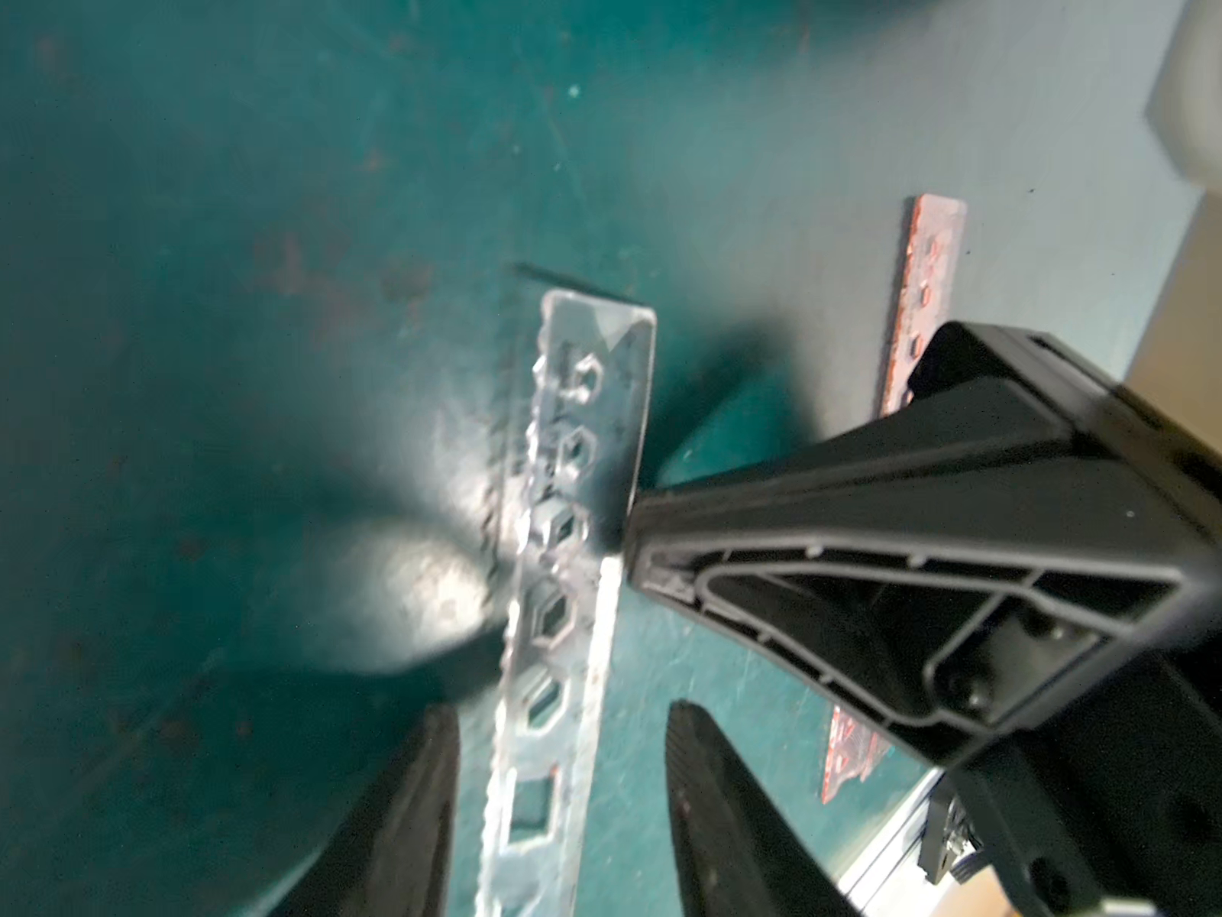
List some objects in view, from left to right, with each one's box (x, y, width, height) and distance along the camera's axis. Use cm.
clear plastic ruler: [476, 290, 179, 627]; 8.9 cm
red ruler: [822, 194, 145, 609]; 14.5 cm

